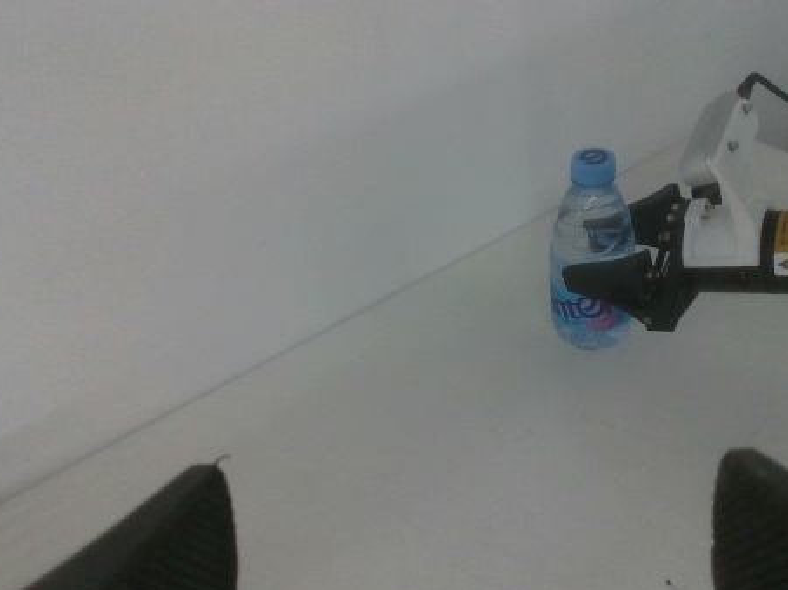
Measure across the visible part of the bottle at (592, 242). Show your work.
True size ≈ 16.0 cm
Edge pixels: (592, 148), (592, 348)
Size in the image = 348 - 148 = 200 px
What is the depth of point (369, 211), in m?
0.674
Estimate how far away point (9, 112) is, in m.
0.475
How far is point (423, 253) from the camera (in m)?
0.736
